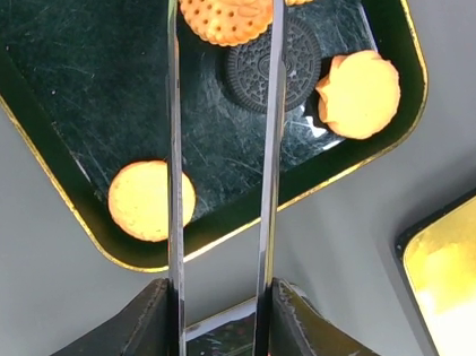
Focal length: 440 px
Would a person facing the camera need to reach to their right to get the scalloped orange cookie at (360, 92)?
a. yes
b. no
b

If the robot turned its wrist camera as little as possible so that the scalloped orange cookie ended up dead centre, would it turn right or left?
a. left
b. right
b

